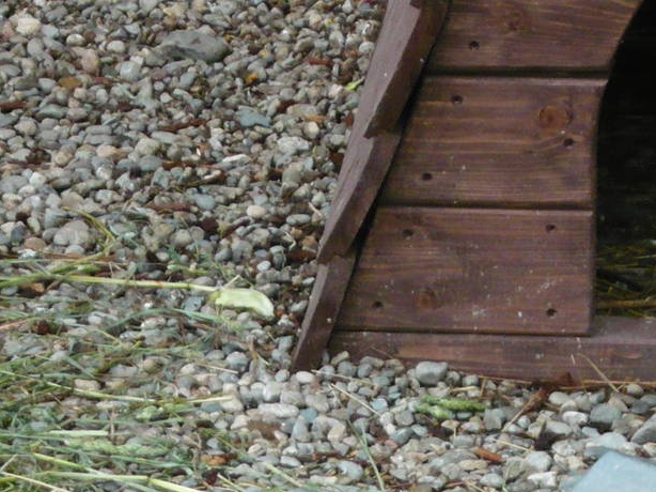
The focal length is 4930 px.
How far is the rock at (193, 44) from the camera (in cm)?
569.7
